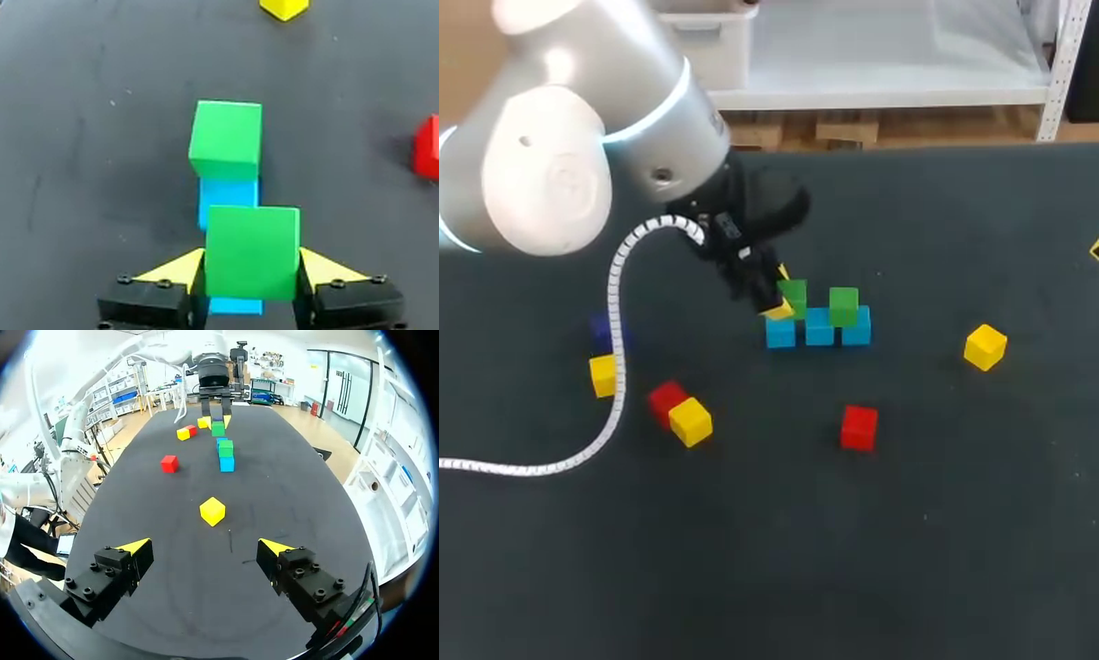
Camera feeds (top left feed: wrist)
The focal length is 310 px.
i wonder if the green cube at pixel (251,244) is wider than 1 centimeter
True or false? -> true
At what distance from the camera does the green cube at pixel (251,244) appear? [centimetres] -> 9.2 centimeters
